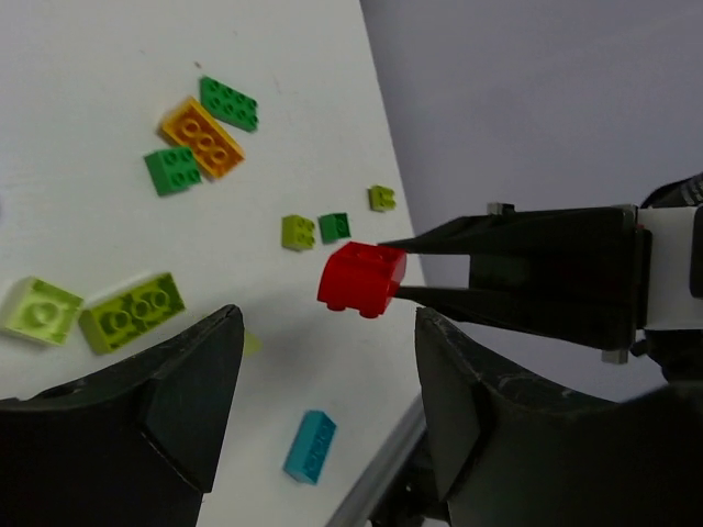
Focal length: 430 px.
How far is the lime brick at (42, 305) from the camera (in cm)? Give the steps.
Actual size ≈ 3.2 cm
Endpoints: (28, 338), (52, 285)
Size in pixels = √((52 − 28)² + (338 − 285)²) = 58 px
Depth = focal length × actual size ÷ size in pixels = 430 × 3.2 ÷ 58 = 23.7 cm
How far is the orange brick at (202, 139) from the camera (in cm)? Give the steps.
Actual size ≈ 6.6 cm
Endpoints: (174, 111), (231, 168)
Size in pixels = √((231 − 174)² + (168 − 111)²) = 81 px
Depth = focal length × actual size ÷ size in pixels = 430 × 6.6 ÷ 81 = 35.0 cm
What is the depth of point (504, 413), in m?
0.065
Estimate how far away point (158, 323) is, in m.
0.310
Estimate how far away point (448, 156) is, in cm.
74.0
